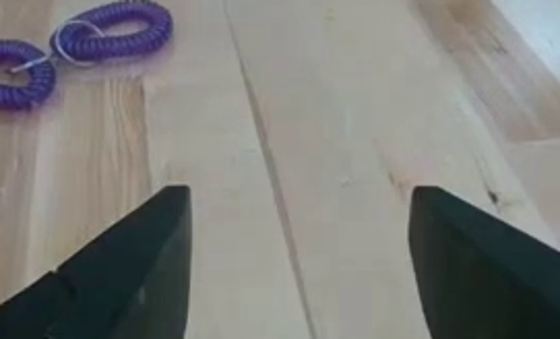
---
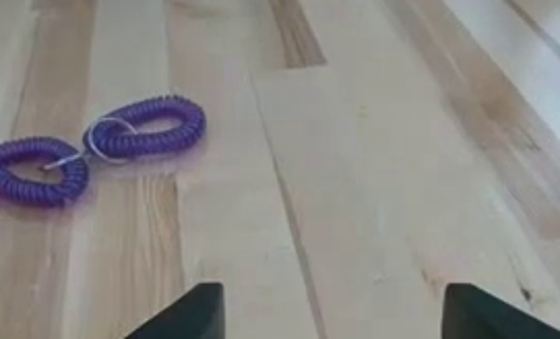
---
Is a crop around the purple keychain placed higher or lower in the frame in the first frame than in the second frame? higher
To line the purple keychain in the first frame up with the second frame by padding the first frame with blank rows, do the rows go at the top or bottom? top
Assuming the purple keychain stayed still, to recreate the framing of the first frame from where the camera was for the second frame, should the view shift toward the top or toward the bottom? toward the bottom
